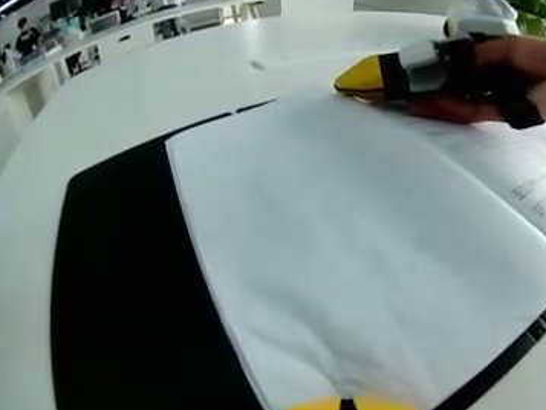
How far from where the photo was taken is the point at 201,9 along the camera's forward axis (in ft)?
6.534

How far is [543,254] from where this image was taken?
13.8cm

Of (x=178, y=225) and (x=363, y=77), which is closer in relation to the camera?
(x=178, y=225)

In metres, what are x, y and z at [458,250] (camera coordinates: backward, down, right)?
(-0.153, 0.023, 0.099)

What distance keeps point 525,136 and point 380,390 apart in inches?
11.02

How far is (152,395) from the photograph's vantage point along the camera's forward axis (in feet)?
0.397

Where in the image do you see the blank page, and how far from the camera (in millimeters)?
(312, 234), 178 millimeters

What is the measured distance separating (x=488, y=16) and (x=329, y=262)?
26.9 cm

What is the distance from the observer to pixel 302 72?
0.409m

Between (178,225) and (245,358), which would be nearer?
(245,358)

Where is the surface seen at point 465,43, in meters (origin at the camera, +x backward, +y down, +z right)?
(-0.213, -0.145, 0.151)

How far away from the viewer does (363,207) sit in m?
0.188

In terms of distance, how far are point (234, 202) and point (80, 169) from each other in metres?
0.206

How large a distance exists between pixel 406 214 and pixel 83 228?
0.231 meters

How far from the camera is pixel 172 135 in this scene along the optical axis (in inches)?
12.13

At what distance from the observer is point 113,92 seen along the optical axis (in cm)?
49.6

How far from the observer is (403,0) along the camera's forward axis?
8.388 ft

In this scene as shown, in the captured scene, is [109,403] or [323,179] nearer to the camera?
[109,403]
